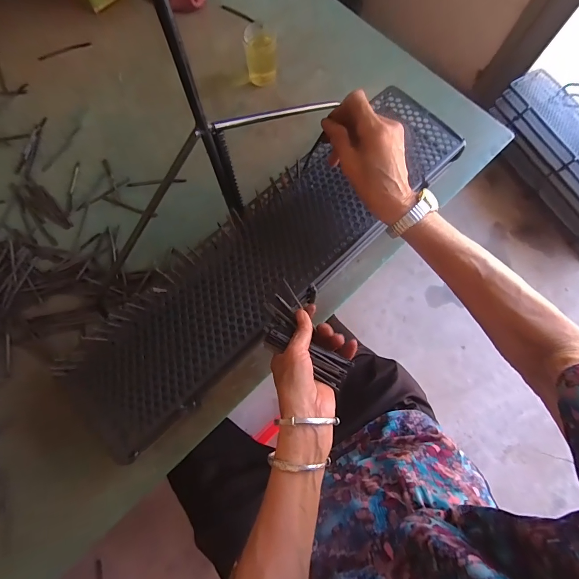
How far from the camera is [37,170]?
56.5cm

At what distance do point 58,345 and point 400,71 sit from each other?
72.4 centimetres

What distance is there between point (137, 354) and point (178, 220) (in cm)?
24.2

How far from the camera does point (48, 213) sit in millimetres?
538

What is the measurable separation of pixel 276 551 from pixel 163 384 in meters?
0.209

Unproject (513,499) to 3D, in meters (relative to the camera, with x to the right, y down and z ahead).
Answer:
(0.671, 0.627, 0.988)

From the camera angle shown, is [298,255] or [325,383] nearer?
[325,383]

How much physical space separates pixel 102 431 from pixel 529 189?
4.804 ft

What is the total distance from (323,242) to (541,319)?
250 mm

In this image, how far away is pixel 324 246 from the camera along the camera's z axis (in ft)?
1.426

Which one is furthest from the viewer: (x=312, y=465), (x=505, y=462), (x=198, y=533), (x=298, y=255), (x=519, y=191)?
(x=519, y=191)

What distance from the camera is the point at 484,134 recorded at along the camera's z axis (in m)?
0.584

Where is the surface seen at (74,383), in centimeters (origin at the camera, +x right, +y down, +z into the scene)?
(-25.8, 11.3, 39.6)

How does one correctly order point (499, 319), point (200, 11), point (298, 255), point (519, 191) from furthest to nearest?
1. point (519, 191)
2. point (200, 11)
3. point (298, 255)
4. point (499, 319)

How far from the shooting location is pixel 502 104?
1.152 meters

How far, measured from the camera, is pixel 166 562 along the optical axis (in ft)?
3.363

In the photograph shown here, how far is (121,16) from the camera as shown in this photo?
2.040 ft

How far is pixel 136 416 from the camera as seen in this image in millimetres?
383

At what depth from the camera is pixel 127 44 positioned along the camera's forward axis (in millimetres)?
612

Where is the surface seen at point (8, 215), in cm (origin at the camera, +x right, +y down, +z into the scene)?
(-45.7, -12.0, 53.7)

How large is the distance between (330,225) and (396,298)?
0.758m

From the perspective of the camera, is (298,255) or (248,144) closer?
(298,255)

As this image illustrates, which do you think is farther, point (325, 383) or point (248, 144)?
point (248, 144)
